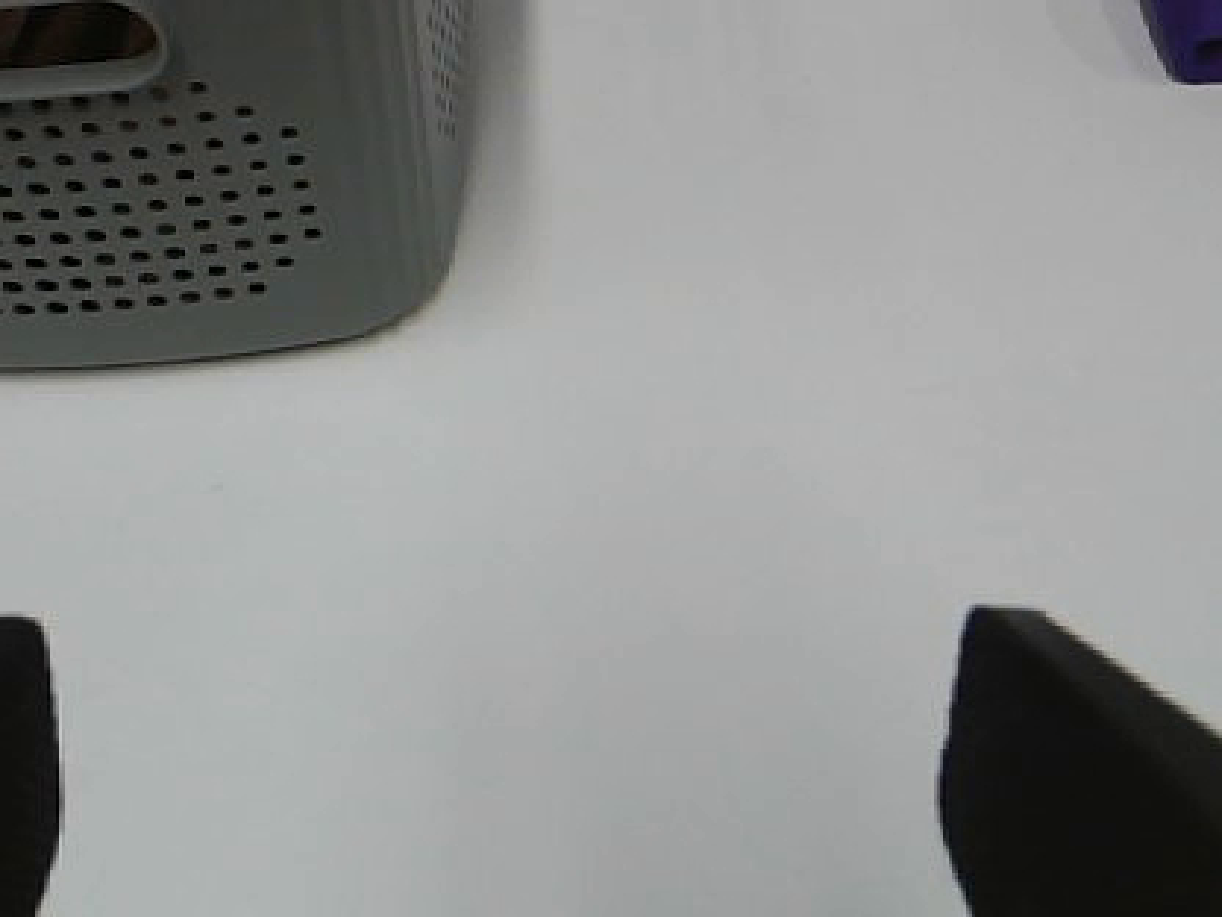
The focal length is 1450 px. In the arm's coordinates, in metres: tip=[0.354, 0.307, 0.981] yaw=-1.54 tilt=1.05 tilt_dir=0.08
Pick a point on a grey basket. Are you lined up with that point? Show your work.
Grey basket: pixel (98, 136)
Where the gripper would land if lowered straight down: below the picture
Error right in the picture ~ -0.119 m
Error up in the picture ~ 0.238 m
Picture right, in the arm's axes = (cos(yaw), sin(yaw)) = (cos(-1.54), sin(-1.54)) = (0.031, -1.000)
Picture up, in the arm's axes = (-sin(yaw), cos(yaw)) = (1.000, 0.031)
Move = error right * picture right + error up * picture up = -0.119 * (0.031, -1.000) + 0.238 * (1.000, 0.031) = (0.234, 0.126) m
Goal = tip + move = (0.354, 0.307) + (0.234, 0.126) = (0.588, 0.433) m
Distance to move = sqrt(0.234**2 + 0.126**2) = 0.266 m
Lined up (within 0.02 m)? 0.266 >= 0.02, so no
